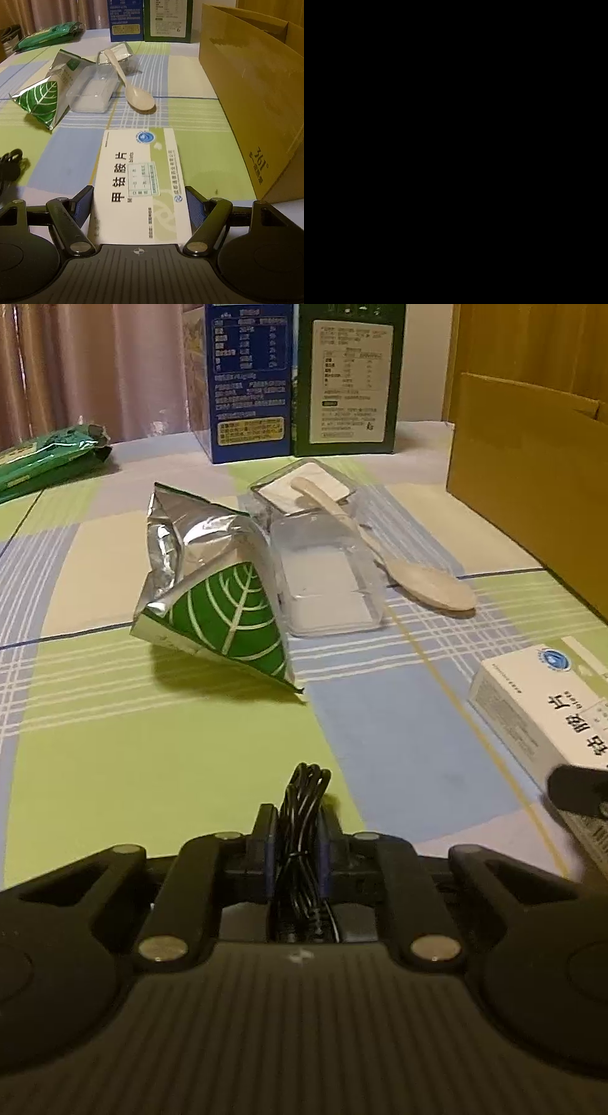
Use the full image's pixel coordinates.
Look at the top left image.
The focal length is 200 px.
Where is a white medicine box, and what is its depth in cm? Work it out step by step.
Position in the image: (139, 181)
Edge pixels: (94, 189), (184, 185)
Apparent span = √((184 - 94)² + (189 - 185)²) = 90 px
True span ≈ 6.3 cm
Depth = focal length · true span / apparent span = 200 · 6.3 / 90 = 14.0 cm
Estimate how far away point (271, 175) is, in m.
0.136
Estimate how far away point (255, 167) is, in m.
0.166
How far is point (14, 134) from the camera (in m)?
0.244
